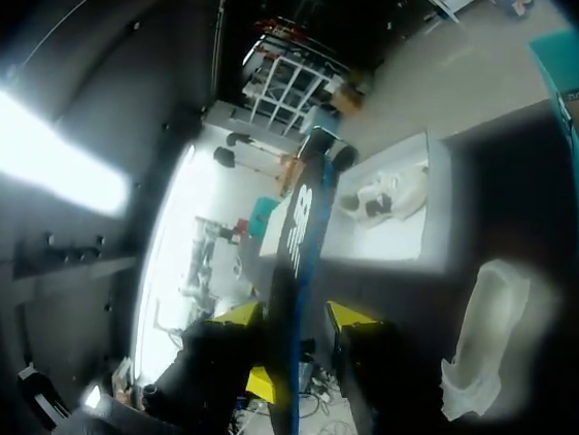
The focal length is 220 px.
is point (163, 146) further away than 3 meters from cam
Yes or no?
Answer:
Yes
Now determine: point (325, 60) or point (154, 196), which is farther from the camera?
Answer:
point (154, 196)
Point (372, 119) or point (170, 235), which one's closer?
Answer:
point (372, 119)
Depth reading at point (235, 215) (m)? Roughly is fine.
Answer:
4.3
